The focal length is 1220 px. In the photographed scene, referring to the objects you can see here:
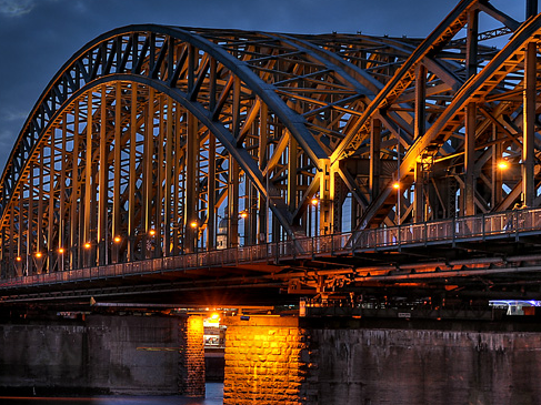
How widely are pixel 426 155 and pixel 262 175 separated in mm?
15617

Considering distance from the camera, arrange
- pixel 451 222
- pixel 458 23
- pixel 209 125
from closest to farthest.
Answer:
pixel 451 222 < pixel 458 23 < pixel 209 125

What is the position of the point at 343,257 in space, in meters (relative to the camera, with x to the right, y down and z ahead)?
(2.73, 2.08, 45.81)

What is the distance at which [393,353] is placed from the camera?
4520 centimetres

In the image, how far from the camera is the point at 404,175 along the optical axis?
48256 mm

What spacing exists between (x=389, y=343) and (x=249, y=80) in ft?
74.5

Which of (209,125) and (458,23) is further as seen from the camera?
(209,125)

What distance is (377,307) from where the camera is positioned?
48183 mm

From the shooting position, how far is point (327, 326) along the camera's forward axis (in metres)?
45.6

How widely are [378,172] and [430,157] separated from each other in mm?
3841

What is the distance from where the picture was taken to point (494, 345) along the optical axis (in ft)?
150

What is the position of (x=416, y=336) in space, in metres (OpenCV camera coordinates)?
(5.36, 4.98, 45.51)

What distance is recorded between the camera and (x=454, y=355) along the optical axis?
45523 mm

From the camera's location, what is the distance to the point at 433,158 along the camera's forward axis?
48940 millimetres

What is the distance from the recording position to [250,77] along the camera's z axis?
64.4 m

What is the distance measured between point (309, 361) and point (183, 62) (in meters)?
35.7

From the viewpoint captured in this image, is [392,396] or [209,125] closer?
[392,396]

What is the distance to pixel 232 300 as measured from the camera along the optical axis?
72096 millimetres

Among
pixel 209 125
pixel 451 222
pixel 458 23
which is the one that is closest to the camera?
pixel 451 222

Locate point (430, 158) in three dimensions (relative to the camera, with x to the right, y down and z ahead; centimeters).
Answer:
(628, -175, 4871)

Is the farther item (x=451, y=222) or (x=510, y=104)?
(x=510, y=104)

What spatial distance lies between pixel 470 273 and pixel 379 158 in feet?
39.8

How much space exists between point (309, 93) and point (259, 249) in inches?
605
